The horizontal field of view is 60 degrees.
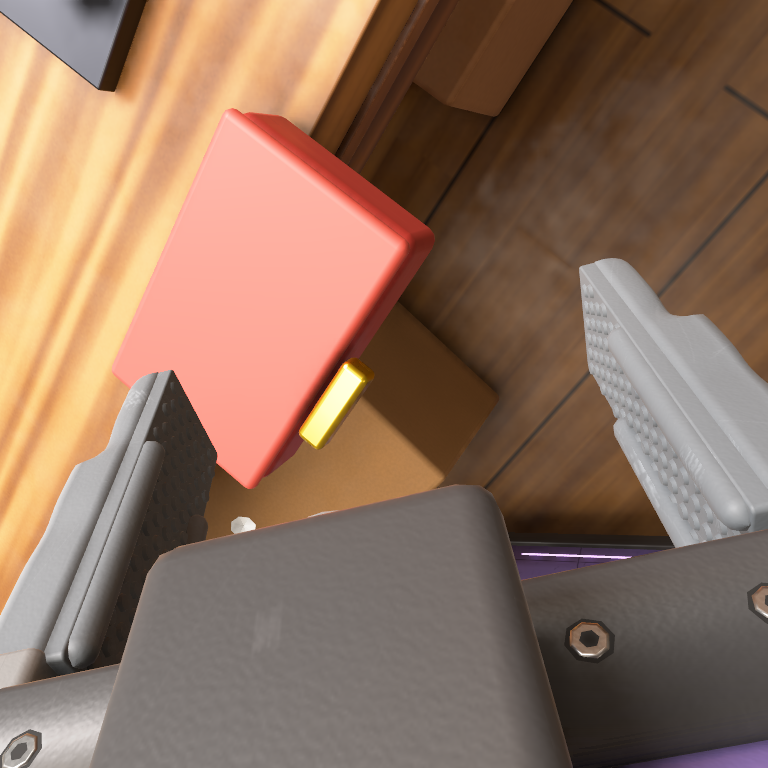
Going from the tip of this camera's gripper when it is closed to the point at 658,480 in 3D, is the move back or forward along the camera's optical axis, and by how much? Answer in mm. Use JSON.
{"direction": "back", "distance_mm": 38}

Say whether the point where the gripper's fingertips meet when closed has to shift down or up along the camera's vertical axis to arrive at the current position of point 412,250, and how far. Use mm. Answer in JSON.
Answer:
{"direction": "up", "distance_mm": 69}

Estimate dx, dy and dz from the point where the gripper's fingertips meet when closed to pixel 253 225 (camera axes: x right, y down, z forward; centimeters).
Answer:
(-7.4, -8.5, 21.5)

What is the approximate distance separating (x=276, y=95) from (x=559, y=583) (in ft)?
1.322

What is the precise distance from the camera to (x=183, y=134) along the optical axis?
0.443 metres

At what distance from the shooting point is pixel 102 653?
0.337ft

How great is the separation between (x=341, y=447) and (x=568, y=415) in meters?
0.458

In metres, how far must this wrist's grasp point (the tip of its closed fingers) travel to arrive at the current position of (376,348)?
0.899

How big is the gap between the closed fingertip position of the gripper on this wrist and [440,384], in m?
0.952

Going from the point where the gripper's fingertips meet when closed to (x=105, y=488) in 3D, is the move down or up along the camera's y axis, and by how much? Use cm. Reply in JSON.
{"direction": "down", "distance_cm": 2.3}

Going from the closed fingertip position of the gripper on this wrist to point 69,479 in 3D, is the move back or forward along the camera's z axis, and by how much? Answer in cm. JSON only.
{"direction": "back", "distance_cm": 3.1}

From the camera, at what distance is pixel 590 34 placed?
1.001 meters

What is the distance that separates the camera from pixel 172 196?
46.1 centimetres

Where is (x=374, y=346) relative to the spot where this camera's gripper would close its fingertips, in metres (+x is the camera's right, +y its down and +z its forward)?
(-0.015, -0.056, 0.898)

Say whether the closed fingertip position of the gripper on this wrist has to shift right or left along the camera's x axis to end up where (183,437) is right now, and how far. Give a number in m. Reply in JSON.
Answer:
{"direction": "left", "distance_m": 0.046}

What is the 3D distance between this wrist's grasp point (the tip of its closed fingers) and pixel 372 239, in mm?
204

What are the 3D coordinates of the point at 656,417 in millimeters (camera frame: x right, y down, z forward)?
(43, 5, 105)

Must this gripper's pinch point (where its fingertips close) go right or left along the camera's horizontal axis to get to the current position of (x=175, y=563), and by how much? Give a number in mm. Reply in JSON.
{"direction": "left", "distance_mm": 18}

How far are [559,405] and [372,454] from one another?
41.9 cm

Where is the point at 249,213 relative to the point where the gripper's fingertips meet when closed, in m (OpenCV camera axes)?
(-0.076, -0.092, 0.213)
